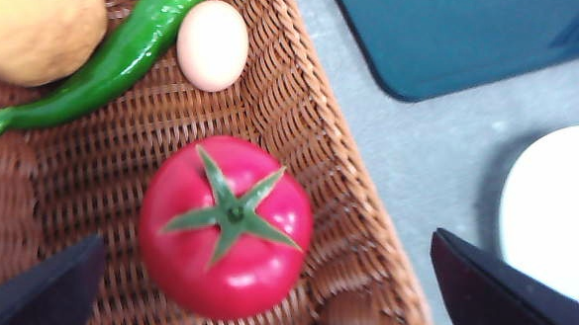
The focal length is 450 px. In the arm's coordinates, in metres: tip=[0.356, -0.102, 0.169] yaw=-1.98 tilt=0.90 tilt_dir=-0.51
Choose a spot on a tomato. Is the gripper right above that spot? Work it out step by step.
Tomato: at (224, 243)
Spot straight below the gripper: (250, 297)
Error right in the picture ≈ -0.012 m
Error up in the picture ≈ 0.019 m
Picture right, in the arm's axes = (cos(yaw), sin(yaw)) = (cos(-1.98), sin(-1.98)) = (-0.398, -0.917)
Picture up, in the arm's axes = (-sin(yaw), cos(yaw)) = (0.917, -0.398)
Move = error right * picture right + error up * picture up = -0.012 * (-0.398, -0.917) + 0.019 * (0.917, -0.398) = (0.022, 0.003) m
New position = tip + move = (0.356, -0.102) + (0.022, 0.003) = (0.378, -0.099) m
Distance to move = sqrt(0.022^2 + 0.003^2) = 0.022 m
Lined up (within 0.02 m)? 0.022 >= 0.02, so no
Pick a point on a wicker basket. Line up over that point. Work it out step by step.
Wicker basket: at (30, 192)
Spot straight below the gripper: (250, 297)
Error right in the picture ≈ -0.116 m
Error up in the picture ≈ 0.062 m
Picture right, in the arm's axes = (cos(yaw), sin(yaw)) = (cos(-1.98), sin(-1.98)) = (-0.398, -0.917)
Picture up, in the arm's axes = (-sin(yaw), cos(yaw)) = (0.917, -0.398)
Move = error right * picture right + error up * picture up = -0.116 * (-0.398, -0.917) + 0.062 * (0.917, -0.398) = (0.103, 0.082) m
New position = tip + move = (0.356, -0.102) + (0.103, 0.082) = (0.459, -0.020) m
Distance to move = sqrt(0.103^2 + 0.082^2) = 0.132 m
Lined up before moving (within 0.02 m)? 0.132 >= 0.02, so no
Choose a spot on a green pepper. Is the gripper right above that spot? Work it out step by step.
Green pepper: at (146, 34)
Spot straight below the gripper: (250, 297)
Error right in the picture ≈ -0.065 m
Error up in the picture ≈ 0.158 m
Picture right, in the arm's axes = (cos(yaw), sin(yaw)) = (cos(-1.98), sin(-1.98)) = (-0.398, -0.917)
Picture up, in the arm's axes = (-sin(yaw), cos(yaw)) = (0.917, -0.398)
Move = error right * picture right + error up * picture up = -0.065 * (-0.398, -0.917) + 0.158 * (0.917, -0.398) = (0.171, -0.003) m
New position = tip + move = (0.356, -0.102) + (0.171, -0.003) = (0.527, -0.105) m
Distance to move = sqrt(0.171^2 + (-0.003)^2) = 0.171 m
Lined up (within 0.02 m)? 0.171 >= 0.02, so no
